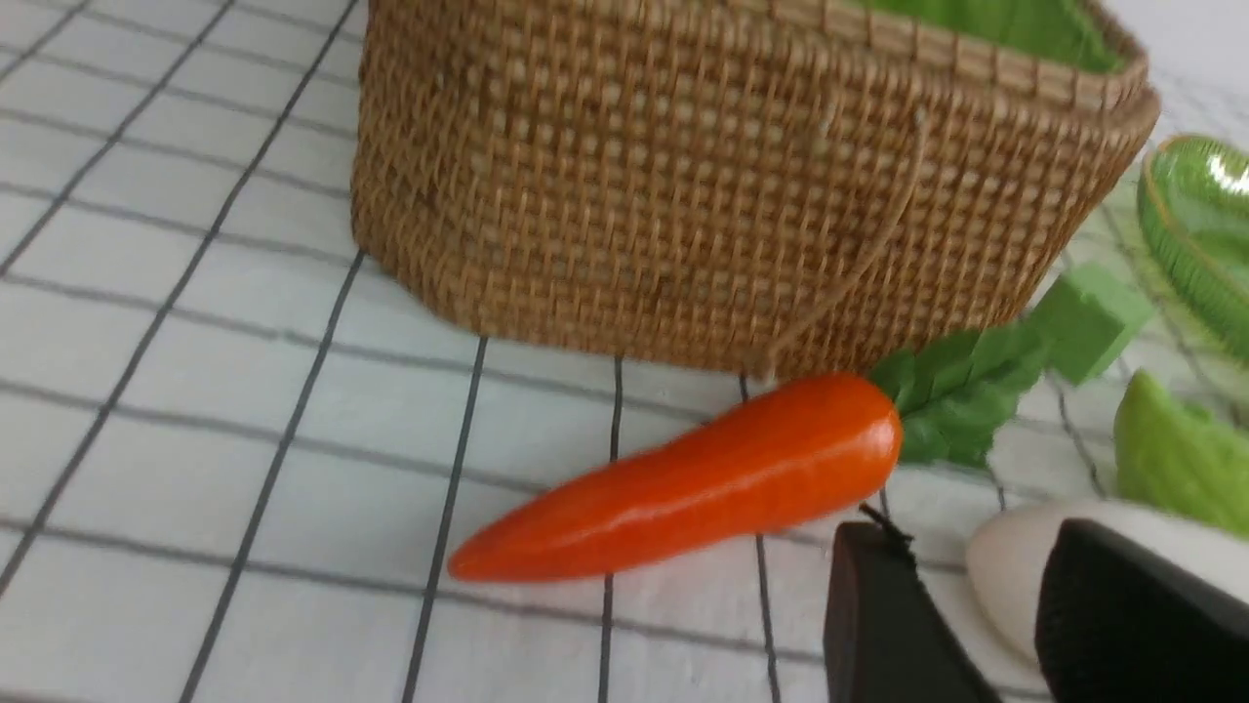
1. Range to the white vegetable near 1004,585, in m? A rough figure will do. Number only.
0.27
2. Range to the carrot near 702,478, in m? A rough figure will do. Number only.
0.25
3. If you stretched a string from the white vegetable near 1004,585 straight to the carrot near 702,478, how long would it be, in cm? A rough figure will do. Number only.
10
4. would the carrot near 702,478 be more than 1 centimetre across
Yep.
